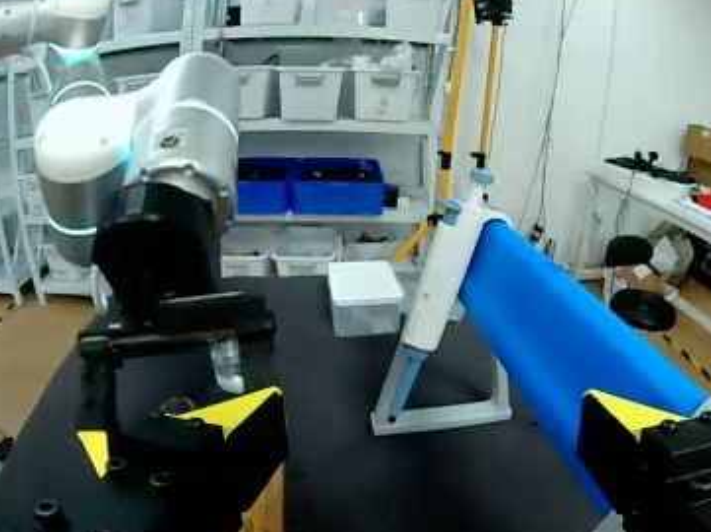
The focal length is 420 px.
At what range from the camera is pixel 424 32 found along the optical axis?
1597 mm

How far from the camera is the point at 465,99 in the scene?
217.7 cm

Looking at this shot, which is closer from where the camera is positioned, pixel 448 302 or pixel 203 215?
pixel 203 215

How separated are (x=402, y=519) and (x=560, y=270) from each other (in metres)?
0.278

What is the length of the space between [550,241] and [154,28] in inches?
106.10

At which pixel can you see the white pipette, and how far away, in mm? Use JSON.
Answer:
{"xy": [432, 278], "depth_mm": 305}

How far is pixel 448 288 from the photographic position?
0.997 ft

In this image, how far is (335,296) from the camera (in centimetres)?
60.7

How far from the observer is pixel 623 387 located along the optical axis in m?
0.141

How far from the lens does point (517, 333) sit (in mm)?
226

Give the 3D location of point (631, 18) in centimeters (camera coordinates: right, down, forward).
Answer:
(179.7, -170.9, 199.5)

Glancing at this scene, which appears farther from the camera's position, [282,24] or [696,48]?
[696,48]

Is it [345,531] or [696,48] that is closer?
[345,531]

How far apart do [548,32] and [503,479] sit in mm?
2562

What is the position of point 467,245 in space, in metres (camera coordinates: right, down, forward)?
(0.081, -0.015, 0.294)

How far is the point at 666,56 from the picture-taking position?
2.096m

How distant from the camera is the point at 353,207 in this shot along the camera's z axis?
1845 millimetres

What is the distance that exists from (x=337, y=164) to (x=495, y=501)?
6.826ft
